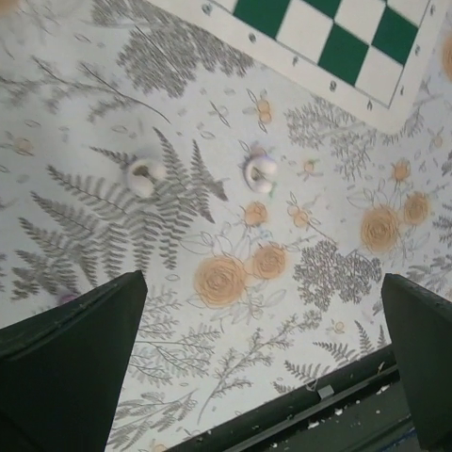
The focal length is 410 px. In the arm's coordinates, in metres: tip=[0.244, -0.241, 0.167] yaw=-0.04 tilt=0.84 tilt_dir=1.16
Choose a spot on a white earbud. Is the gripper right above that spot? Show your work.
White earbud: at (261, 167)
Going straight down, the gripper lands at: (183, 234)
Gap right in the image ≈ 0.056 m
Gap up in the image ≈ 0.049 m
Image right, in the arm's axes = (cos(yaw), sin(yaw)) = (cos(-0.04), sin(-0.04)) = (0.999, -0.040)
Image up, in the arm's axes = (-sin(yaw), cos(yaw)) = (0.040, 0.999)
Move = gap right × image right + gap up × image up = 0.056 × (0.999, -0.040) + 0.049 × (0.040, 0.999) = (0.058, 0.047) m
Goal = tip + move = (0.244, -0.241) + (0.058, 0.047) = (0.302, -0.194) m
Length of the move = √(0.058² + 0.047²) = 0.075 m
Lined up (within 0.02 m)? 0.075 ≥ 0.02, so no
